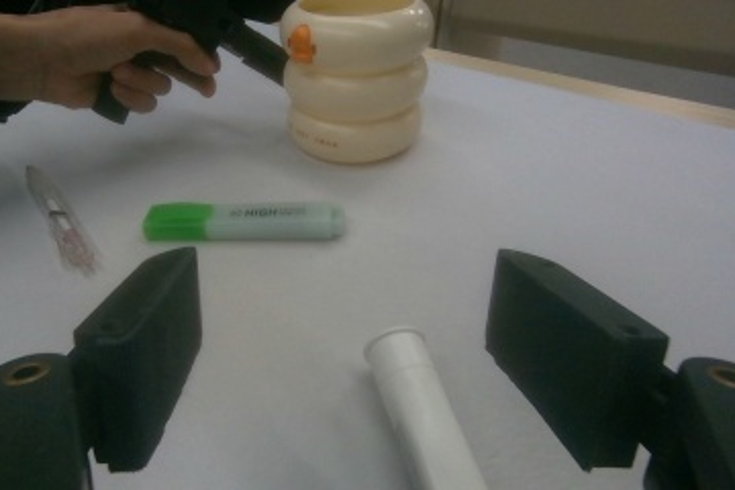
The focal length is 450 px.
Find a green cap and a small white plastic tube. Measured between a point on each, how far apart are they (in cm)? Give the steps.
Green cap: at (176, 219), depth ~ 26.8 cm
Small white plastic tube: at (439, 464), depth ~ 14.3 cm
Gap across the image ~ 14.8 cm
Depth gap = 26.8 - 14.3 = 12.5 cm
Total distance = sqrt(gap across the image**2 + depth gap**2) = sqrt(14.8**2 + 12.5**2) = 19.4 cm
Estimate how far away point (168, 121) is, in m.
0.398
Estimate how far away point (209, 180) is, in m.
0.321
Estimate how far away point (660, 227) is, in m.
0.260
